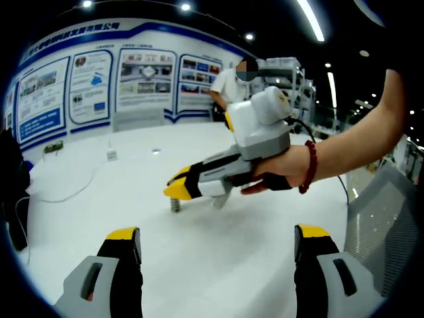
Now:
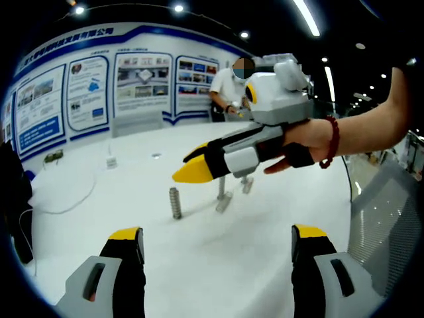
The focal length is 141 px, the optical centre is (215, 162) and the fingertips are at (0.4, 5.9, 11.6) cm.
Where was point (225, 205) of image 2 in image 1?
[223, 201]
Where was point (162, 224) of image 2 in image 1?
[160, 217]
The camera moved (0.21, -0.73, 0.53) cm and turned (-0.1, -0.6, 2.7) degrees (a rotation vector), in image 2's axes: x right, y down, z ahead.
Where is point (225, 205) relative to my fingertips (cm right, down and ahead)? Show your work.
Match in image 1: (223, 201)
Lens distortion: small
Without the rotation = (223, 201) rotated by (0.1, 0.6, -2.7) degrees = (226, 200)
Parallax in y = 200 - 205 = -5 px, too small to triangulate
Estimated depth ≈ 25.1 cm
Right of the camera ≈ 1.9 cm
Down from the camera ≈ 7.9 cm
From the fingertips = (right, down, depth) - fingertips = (1.9, 7.9, 25.1) - (0.4, 5.9, 11.6) = (1.5, 2.0, 13.5) cm
Between the fingers? no
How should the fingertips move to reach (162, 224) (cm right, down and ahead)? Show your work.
Match in image 1: (160, 217)
Lens distortion: too large to triangulate
Estimated depth ≈ 20.3 cm
Right of the camera ≈ -8.6 cm
Down from the camera ≈ 10.2 cm
From the fingertips = (right, down, depth) - fingertips = (-8.6, 10.2, 20.3) - (0.4, 5.9, 11.6) = (-9.0, 4.3, 8.7) cm
Between the fingers? no
